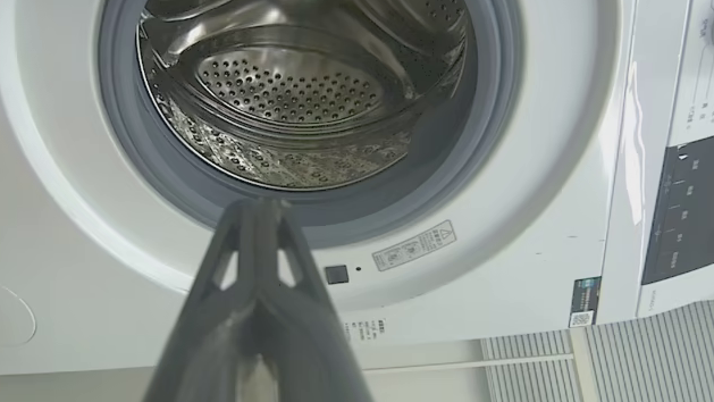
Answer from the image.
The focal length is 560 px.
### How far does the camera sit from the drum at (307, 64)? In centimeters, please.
Maybe 84.5 cm.

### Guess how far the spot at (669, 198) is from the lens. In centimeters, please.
Maybe 53.6 cm.

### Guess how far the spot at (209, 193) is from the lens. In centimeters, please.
About 53.2 cm from the camera.

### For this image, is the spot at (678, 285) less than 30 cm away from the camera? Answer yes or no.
no

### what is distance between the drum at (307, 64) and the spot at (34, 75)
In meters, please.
Around 0.466 m.

